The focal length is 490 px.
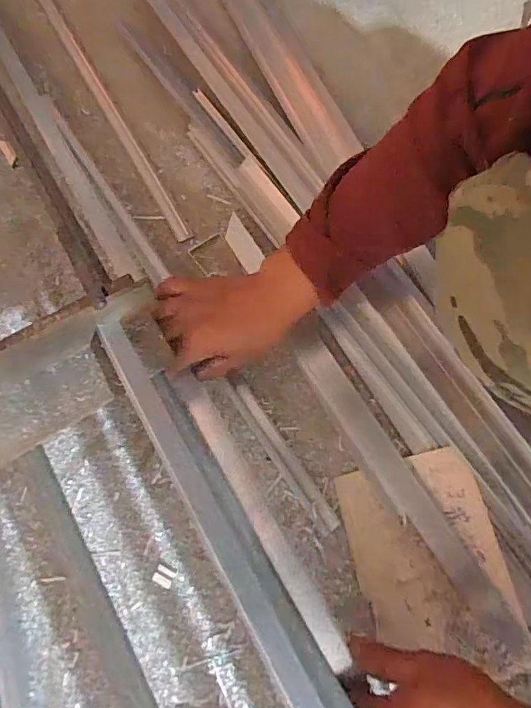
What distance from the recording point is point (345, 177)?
38.6 cm

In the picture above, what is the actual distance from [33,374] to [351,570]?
0.34 meters

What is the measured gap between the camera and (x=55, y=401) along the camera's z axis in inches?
16.21

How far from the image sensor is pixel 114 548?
1.657 ft

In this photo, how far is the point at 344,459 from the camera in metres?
0.53

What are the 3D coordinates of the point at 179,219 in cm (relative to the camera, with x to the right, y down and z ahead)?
(-10.4, -16.7, 58.4)

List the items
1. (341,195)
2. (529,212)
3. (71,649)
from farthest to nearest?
(71,649) > (341,195) > (529,212)

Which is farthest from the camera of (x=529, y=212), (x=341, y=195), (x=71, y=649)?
(x=71, y=649)

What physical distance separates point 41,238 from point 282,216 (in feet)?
0.93

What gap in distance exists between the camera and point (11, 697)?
1.553ft

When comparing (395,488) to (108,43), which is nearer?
(395,488)

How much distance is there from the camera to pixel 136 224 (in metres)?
0.58

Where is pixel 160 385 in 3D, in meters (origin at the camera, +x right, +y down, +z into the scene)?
(-0.086, 0.021, 0.424)

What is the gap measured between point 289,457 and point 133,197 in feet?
1.17

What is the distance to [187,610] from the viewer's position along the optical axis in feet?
1.63

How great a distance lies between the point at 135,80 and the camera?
619 mm

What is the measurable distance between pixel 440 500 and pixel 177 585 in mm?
262

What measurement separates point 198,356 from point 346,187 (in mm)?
196

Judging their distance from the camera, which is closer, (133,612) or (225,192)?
(133,612)

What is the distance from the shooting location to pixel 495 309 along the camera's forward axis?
0.699 feet

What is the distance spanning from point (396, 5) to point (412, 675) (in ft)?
2.76

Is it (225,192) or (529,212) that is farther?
(225,192)

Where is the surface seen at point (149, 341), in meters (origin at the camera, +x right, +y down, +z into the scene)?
(-0.098, -0.015, 0.431)
